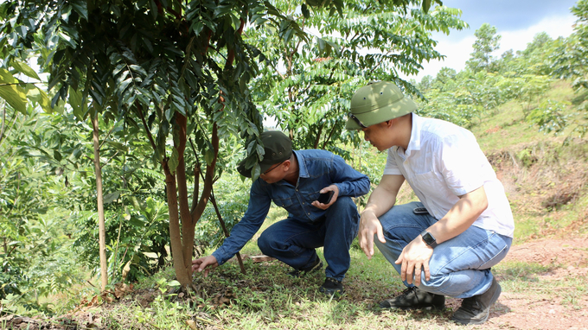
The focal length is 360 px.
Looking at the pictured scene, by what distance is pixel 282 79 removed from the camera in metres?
4.49

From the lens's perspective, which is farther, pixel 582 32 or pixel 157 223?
pixel 582 32

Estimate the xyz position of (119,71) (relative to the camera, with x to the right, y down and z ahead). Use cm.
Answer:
(-73, -39, 150)

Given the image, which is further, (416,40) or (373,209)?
(416,40)

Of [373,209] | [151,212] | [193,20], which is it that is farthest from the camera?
[151,212]

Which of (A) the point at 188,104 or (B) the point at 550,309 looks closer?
(A) the point at 188,104

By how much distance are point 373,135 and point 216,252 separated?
1.26 meters

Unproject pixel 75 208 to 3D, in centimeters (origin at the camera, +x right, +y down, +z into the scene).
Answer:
(-254, 51, 415)

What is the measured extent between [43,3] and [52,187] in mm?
2350

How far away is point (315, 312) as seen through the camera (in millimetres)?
2143

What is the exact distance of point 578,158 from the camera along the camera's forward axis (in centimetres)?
830

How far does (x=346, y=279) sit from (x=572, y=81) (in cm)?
977

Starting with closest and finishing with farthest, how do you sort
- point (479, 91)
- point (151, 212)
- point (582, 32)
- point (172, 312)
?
point (172, 312) → point (151, 212) → point (582, 32) → point (479, 91)

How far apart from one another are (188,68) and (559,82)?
23.7m

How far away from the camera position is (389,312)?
2174 mm

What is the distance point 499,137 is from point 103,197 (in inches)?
668

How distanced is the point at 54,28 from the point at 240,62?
81 cm

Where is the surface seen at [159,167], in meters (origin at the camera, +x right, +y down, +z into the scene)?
(-1.19, 0.02, 3.17)

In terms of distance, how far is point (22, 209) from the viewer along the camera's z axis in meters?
3.53

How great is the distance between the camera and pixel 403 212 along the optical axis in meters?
2.37

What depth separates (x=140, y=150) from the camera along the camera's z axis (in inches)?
107

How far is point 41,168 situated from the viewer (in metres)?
3.02

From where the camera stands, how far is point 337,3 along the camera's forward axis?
5.68 feet
